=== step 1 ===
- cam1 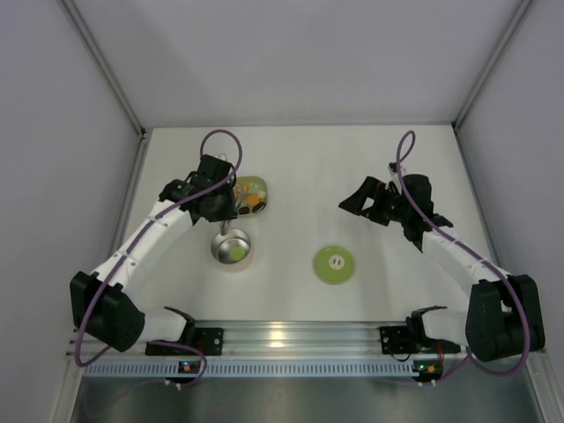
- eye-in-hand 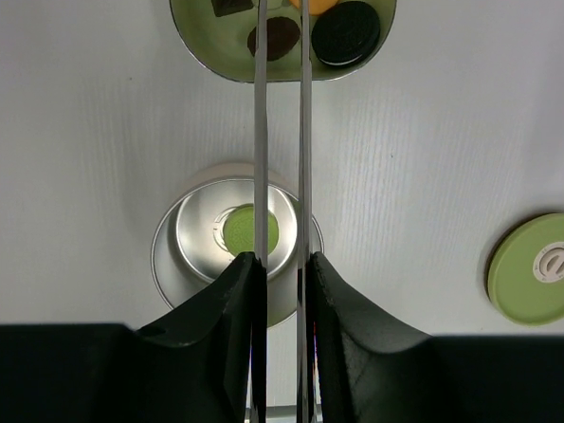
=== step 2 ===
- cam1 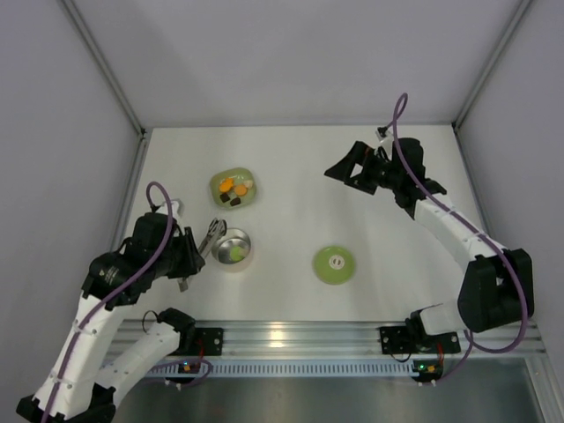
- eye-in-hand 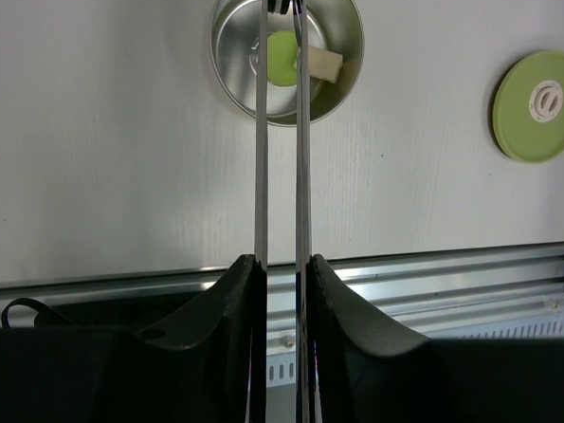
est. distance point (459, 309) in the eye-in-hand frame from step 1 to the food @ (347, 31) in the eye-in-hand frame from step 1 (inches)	11.0
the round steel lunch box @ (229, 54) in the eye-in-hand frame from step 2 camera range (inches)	12.4
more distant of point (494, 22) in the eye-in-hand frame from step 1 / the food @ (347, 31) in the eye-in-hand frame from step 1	point (494, 22) in the eye-in-hand frame from step 1
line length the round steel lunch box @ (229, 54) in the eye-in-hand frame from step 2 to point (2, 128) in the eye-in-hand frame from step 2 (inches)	7.5
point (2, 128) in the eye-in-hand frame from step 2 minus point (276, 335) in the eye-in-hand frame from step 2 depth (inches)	-4.0
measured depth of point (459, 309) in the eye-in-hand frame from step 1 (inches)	14.3
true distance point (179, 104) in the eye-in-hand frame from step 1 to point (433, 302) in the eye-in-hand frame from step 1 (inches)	11.4
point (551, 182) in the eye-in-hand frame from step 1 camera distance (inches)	13.1
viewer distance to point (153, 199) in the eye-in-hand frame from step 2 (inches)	13.0
